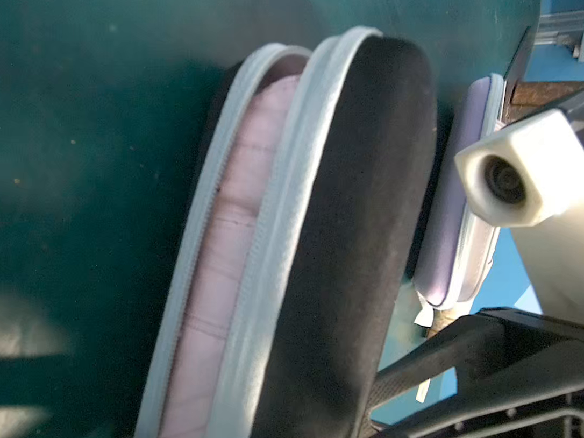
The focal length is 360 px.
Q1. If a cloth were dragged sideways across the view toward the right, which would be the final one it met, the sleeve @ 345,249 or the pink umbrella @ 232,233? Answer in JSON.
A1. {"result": "the sleeve"}

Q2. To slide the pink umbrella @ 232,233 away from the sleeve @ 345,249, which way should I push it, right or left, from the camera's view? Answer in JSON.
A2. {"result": "left"}

